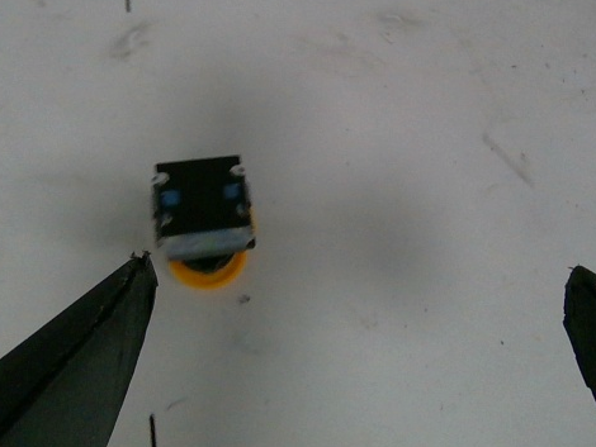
Is the yellow button near [202, 214] left or right of the robot hand? Reply in plain English.
Measured against the claw, the yellow button near [202, 214] lies left.
Give the along-axis distance from the fingertip plane to the yellow button near [202, 214]. Reply in plain English.
Depth-wise, along the approach, the yellow button near [202, 214] lies in front of the fingers by 7.0 cm.
